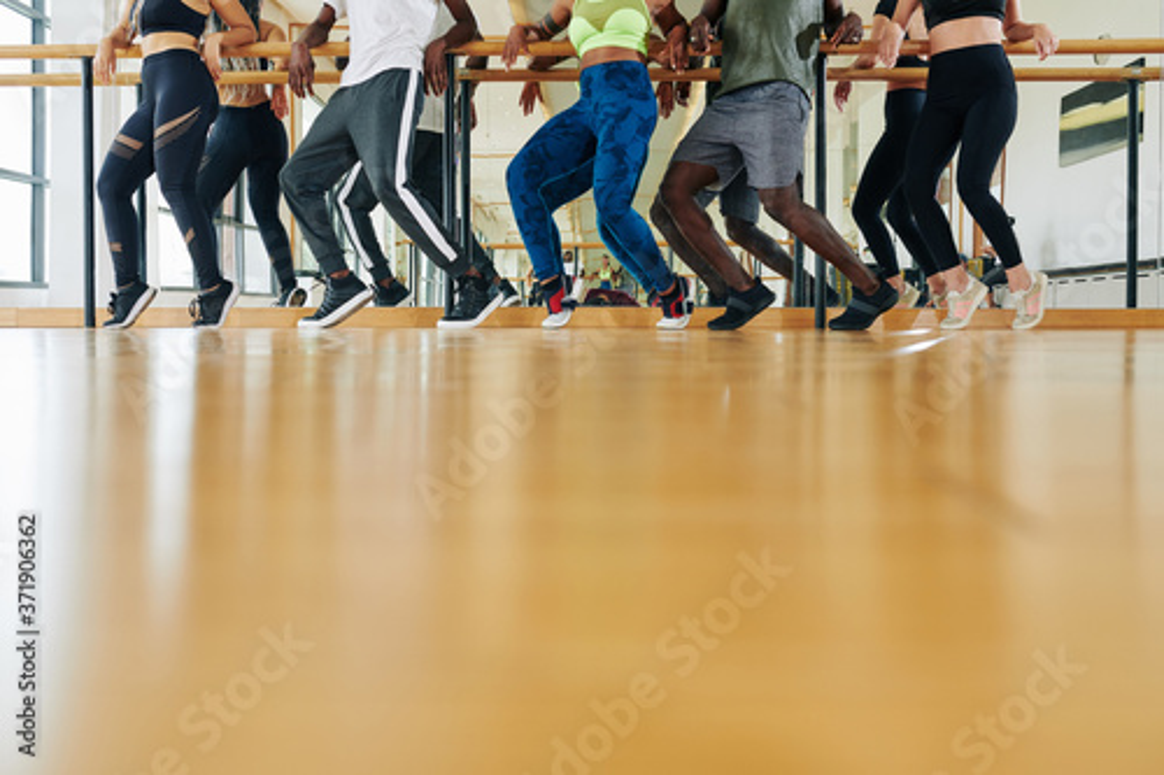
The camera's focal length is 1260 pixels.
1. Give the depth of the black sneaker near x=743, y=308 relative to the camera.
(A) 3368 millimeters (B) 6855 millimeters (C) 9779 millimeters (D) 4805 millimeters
(D)
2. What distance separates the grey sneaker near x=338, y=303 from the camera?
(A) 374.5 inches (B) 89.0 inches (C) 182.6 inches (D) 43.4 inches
(C)
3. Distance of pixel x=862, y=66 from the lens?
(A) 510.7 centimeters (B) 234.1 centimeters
(A)
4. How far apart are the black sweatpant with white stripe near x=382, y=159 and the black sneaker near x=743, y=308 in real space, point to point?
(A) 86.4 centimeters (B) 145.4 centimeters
(B)
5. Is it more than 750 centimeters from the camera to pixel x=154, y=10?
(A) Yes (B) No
(B)
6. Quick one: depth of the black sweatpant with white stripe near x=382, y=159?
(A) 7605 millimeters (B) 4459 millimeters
(B)
